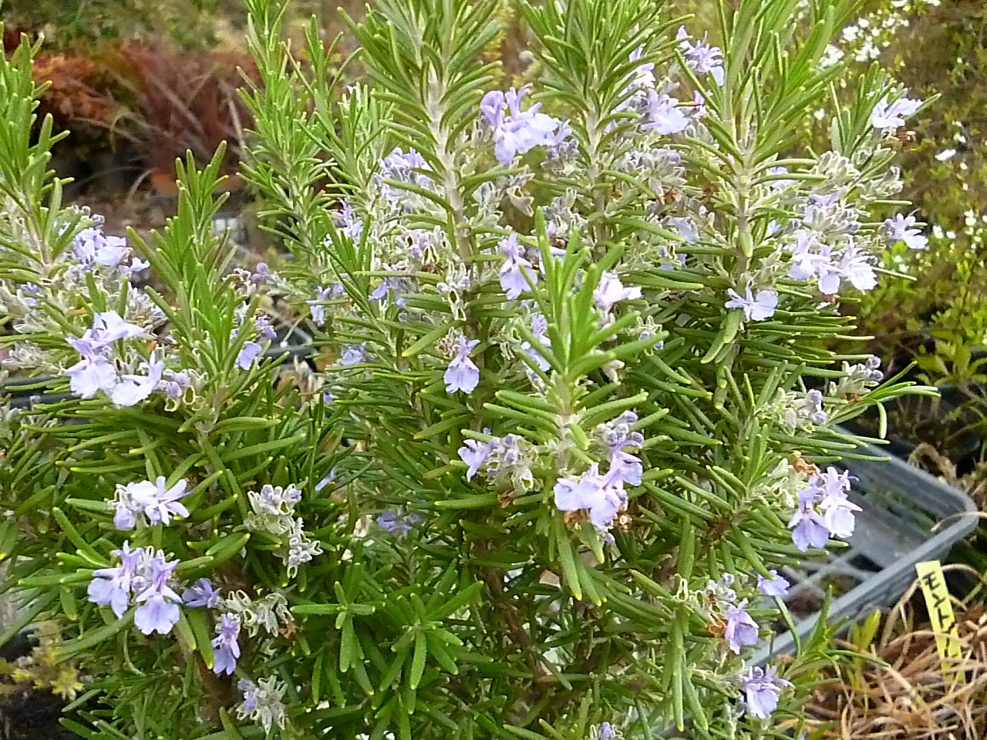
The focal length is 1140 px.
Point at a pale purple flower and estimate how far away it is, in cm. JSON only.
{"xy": [158, 599], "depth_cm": 38.2}
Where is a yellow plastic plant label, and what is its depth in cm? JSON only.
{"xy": [941, 616], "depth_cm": 81.5}
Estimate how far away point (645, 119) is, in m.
0.437
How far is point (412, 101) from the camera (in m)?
0.397
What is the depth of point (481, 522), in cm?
44.8
